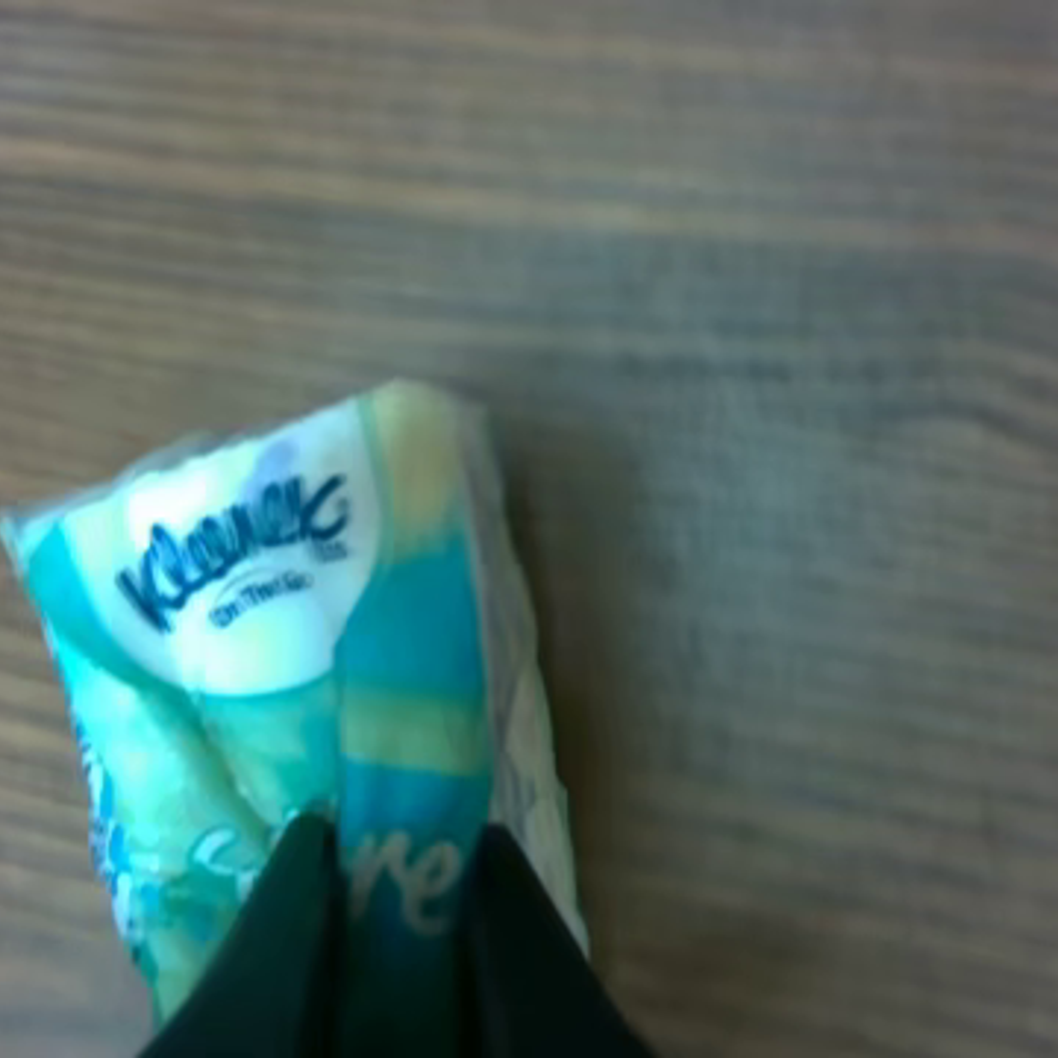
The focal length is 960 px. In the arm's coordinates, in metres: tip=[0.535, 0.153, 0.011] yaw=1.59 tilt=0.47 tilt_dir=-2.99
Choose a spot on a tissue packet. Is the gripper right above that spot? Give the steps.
Tissue packet: at (274, 586)
Going straight down, the gripper lands at: (440, 832)
Gap right in the image ≈ -0.013 m
Gap up in the image ≈ 0.029 m
Image right, in the arm's axes = (cos(yaw), sin(yaw)) = (cos(1.59), sin(1.59)) = (-0.019, 1.000)
Image up, in the arm's axes = (-sin(yaw), cos(yaw)) = (-1.000, -0.019)
Move = gap right × image right + gap up × image up = -0.013 × (-0.019, 1.000) + 0.029 × (-1.000, -0.019) = (-0.029, -0.014) m
Target = tip + move = (0.535, 0.153) + (-0.029, -0.014) = (0.506, 0.139) m
Distance to move = √((-0.029)² + (-0.014)²) = 0.032 m
Lined up (within 0.02 m)? 0.032 ≥ 0.02, so no
